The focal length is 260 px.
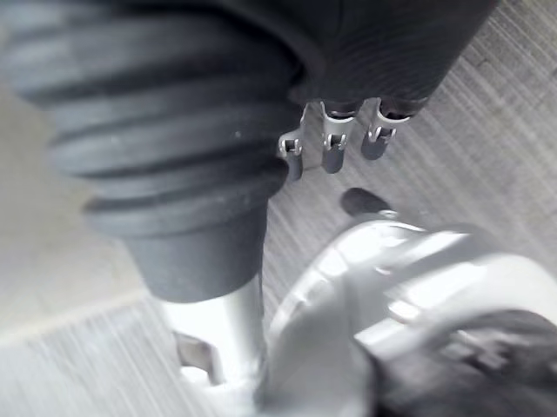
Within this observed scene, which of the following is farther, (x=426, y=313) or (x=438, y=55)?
(x=426, y=313)

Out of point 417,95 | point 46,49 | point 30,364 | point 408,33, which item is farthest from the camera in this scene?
point 30,364

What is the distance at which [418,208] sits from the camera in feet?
1.732

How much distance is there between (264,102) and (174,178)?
0.025 metres

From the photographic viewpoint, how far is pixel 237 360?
73 millimetres

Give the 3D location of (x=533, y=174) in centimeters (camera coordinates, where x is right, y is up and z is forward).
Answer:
(47.7, 8.3, 47.2)

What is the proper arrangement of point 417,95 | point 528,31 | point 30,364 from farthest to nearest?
point 30,364 → point 528,31 → point 417,95

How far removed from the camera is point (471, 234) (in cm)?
14.3

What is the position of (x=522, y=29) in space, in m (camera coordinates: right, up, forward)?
(0.449, 0.343, 0.453)

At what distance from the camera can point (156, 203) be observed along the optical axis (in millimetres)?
54

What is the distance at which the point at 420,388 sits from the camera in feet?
0.325

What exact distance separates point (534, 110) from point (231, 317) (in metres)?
0.661

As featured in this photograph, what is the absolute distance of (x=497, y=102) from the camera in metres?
0.477

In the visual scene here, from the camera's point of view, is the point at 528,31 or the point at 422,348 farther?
the point at 528,31

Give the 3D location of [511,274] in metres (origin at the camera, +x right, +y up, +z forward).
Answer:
(0.115, -0.026, 0.125)

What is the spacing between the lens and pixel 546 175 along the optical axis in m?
0.467

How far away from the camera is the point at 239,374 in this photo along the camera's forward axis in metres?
0.075

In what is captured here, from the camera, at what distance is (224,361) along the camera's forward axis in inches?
2.86

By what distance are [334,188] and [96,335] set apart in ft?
2.863

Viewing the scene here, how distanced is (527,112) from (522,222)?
201 millimetres

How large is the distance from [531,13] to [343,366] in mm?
700

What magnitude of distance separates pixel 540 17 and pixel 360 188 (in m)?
0.429

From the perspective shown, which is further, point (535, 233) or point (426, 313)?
point (535, 233)
